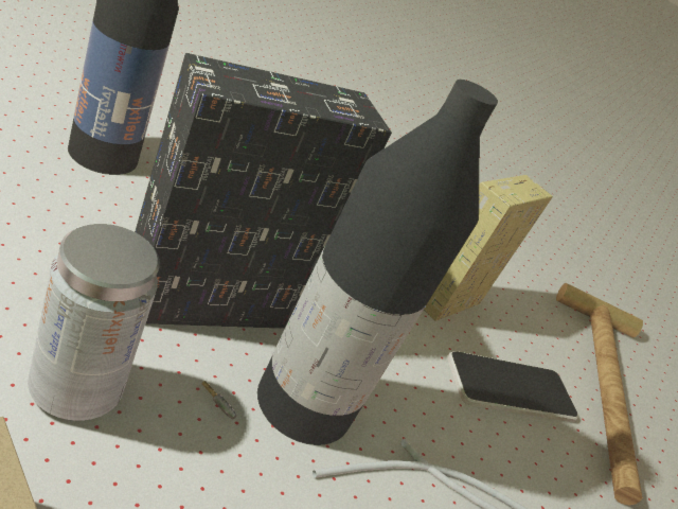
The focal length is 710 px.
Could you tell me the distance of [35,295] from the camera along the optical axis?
592 mm

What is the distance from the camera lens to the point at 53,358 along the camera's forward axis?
1.563 feet

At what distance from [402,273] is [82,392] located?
23.8 cm

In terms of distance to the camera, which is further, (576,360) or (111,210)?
(576,360)

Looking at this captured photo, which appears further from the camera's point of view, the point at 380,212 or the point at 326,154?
the point at 326,154

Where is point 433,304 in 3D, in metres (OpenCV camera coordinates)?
(0.105, 0.056, 0.783)

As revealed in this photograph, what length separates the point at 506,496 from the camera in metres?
0.616

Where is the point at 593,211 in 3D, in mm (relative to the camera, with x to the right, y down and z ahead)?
(438, -74, 1215)

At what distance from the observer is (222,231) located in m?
0.573

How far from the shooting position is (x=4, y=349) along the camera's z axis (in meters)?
0.539

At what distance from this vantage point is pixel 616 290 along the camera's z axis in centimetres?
101.8

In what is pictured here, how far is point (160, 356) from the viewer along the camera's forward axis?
59.4 centimetres

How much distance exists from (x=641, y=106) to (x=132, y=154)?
5.240 feet

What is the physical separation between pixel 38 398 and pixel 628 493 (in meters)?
0.528

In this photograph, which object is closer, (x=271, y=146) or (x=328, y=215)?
(x=271, y=146)

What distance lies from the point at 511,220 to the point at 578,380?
219 millimetres

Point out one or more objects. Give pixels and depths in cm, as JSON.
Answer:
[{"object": "box", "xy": [489, 243], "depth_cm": 73.0}, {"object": "plug", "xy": [220, 401], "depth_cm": 57.3}, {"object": "hammer", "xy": [610, 386], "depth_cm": 78.0}, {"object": "bottle", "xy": [378, 270], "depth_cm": 47.9}]

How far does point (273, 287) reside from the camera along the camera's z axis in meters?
0.637
